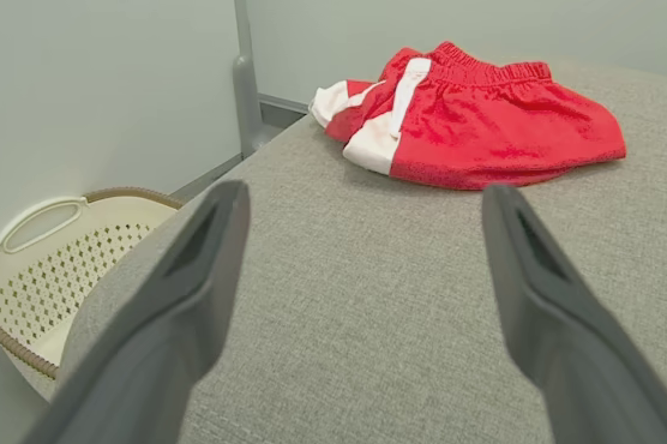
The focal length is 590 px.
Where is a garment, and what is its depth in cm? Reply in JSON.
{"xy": [462, 125], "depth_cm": 40.1}
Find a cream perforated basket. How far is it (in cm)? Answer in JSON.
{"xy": [30, 277], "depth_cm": 73.0}
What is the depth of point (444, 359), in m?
0.27
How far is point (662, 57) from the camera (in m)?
0.82
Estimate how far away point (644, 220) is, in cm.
33.8
